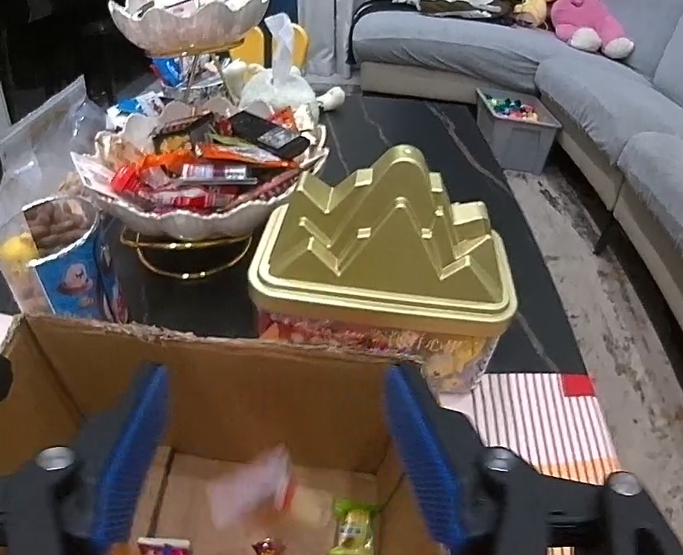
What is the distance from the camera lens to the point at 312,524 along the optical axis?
0.927 ft

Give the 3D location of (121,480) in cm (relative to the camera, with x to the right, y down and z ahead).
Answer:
(-4.2, 4.2, 7.8)

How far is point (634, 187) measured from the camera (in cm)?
96.3

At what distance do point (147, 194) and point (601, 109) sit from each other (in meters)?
1.26

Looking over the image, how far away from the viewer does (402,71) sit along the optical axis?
166.0 cm

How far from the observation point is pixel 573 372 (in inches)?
16.29

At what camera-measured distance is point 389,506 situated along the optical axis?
265 millimetres

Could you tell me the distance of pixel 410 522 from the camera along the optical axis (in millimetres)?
210

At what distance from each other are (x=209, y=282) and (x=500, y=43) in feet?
5.32

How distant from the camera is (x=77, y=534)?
0.06 meters

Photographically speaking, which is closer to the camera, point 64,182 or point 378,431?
point 378,431

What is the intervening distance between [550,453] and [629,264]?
1086 millimetres

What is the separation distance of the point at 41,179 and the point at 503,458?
52.3 centimetres

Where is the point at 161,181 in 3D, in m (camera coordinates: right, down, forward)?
(-0.186, -0.100, 0.445)

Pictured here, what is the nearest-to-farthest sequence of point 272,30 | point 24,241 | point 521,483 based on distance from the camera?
1. point 521,483
2. point 24,241
3. point 272,30

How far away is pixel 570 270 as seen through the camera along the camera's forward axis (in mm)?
1167

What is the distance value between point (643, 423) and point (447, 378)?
2.444 ft

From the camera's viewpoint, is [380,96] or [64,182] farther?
[380,96]

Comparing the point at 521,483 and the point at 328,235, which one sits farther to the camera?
the point at 328,235

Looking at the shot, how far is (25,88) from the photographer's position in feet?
4.42

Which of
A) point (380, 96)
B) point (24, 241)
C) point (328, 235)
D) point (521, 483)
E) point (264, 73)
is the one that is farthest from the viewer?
point (380, 96)

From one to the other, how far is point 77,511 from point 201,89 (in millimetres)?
825

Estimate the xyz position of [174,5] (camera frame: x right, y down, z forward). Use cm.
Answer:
(-16.3, -27.7, 38.6)
